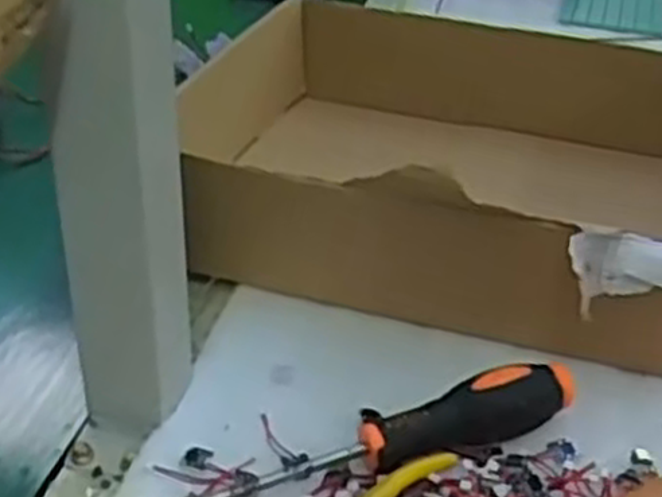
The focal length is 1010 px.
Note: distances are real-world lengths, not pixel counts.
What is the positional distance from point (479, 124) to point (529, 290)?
260mm

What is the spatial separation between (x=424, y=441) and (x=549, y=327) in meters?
0.11

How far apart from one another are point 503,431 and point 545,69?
339 mm

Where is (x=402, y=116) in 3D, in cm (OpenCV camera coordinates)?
(5.4, -9.8, 75.8)

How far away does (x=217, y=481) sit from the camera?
1.465ft

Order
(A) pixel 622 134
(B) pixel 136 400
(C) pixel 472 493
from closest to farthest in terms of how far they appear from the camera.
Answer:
(C) pixel 472 493 → (B) pixel 136 400 → (A) pixel 622 134

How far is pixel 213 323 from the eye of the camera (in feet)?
1.84

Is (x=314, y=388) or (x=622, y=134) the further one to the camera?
(x=622, y=134)

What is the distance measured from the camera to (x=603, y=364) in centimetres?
52.6

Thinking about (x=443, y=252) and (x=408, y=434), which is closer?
(x=408, y=434)

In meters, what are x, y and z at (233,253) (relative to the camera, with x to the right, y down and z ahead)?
(-0.054, 0.003, 0.560)

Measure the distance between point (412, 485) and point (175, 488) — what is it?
0.341 feet

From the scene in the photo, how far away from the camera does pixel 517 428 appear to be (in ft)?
1.52

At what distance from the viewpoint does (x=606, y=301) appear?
49.2 cm

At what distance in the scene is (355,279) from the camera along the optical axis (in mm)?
545

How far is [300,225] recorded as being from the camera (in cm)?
53.3

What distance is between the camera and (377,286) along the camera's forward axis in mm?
544

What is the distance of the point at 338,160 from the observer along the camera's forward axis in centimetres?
76.0

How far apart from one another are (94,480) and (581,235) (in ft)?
0.82

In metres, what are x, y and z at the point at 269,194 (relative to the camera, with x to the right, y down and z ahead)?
(-0.032, -0.028, 0.525)

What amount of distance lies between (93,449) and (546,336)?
23.7 centimetres

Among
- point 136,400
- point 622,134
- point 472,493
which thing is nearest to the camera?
point 472,493

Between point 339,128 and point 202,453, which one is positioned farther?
point 339,128
